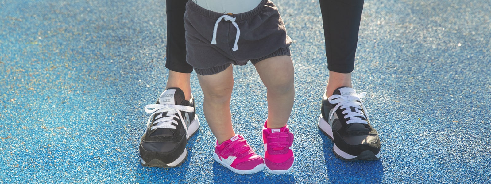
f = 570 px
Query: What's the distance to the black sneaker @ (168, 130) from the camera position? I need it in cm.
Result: 121.7
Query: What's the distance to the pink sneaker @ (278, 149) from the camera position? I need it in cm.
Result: 118.3
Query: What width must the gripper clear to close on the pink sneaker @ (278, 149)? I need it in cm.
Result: 5.6
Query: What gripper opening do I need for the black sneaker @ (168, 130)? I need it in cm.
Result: 9.9
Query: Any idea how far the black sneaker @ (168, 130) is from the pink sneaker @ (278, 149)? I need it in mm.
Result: 237
